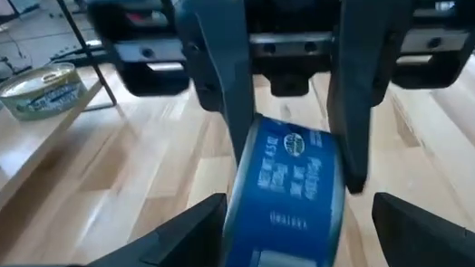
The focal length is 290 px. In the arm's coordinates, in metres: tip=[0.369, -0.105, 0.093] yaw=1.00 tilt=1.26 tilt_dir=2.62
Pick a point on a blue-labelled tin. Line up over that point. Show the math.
Blue-labelled tin: pixel (286, 204)
Going straight down, the gripper lands at: (304, 208)
Error right in the picture ≈ -0.005 m
Error up in the picture ≈ -0.016 m
Picture right, in the arm's axes = (cos(yaw), sin(yaw)) = (cos(1.00), sin(1.00)) = (0.540, 0.841)
Picture up, in the arm's axes = (-sin(yaw), cos(yaw)) = (-0.841, 0.540)
Move = error right × picture right + error up × picture up = -0.005 × (0.540, 0.841) + (-0.016) × (-0.841, 0.540) = (0.011, -0.013) m
Goal = tip + move = (0.369, -0.105) + (0.011, -0.013) = (0.380, -0.118) m
Length of the move = √(0.011² + (-0.013)²) = 0.017 m
Lined up already (within 0.02 m)? 0.017 < 0.02, so yes
